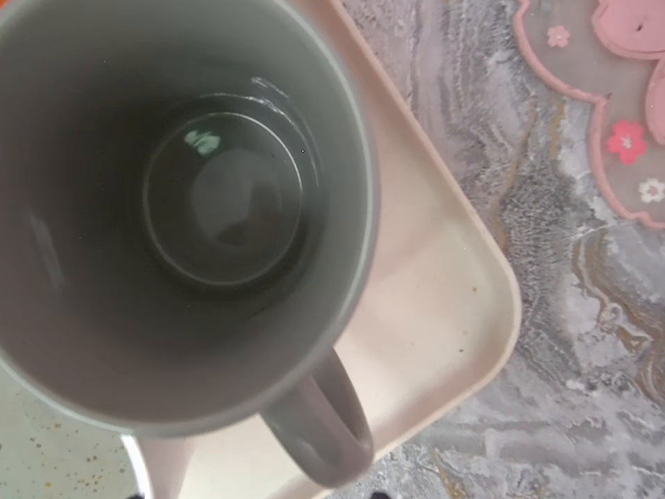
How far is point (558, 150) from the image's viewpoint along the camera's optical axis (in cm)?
20.8

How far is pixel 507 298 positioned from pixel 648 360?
7.2 cm

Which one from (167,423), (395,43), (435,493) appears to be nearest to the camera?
(167,423)

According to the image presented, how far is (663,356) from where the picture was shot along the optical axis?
223 millimetres

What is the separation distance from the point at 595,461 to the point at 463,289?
0.094 metres

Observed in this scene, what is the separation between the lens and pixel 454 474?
217mm

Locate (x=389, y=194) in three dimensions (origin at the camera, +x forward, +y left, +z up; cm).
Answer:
(19.7, -2.1, 2.1)

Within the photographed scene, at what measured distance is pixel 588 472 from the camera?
224mm

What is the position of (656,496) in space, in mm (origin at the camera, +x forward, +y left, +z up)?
(229, -137, -101)

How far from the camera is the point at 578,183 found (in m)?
0.210

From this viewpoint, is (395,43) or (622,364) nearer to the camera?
(395,43)

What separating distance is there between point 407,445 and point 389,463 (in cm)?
1.1

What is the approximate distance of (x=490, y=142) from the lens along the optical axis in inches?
8.03

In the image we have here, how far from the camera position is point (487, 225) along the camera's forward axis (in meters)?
0.208

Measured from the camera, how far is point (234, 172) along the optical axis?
17.5cm

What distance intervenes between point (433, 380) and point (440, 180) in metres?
0.078

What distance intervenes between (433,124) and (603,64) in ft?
0.222

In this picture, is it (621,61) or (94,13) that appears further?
(621,61)

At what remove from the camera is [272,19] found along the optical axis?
8.3 cm

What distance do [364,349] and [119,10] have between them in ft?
0.505

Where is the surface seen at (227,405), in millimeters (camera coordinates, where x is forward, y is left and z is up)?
(83, 20, -27)

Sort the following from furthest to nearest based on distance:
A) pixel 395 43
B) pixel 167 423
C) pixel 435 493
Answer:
pixel 435 493, pixel 395 43, pixel 167 423
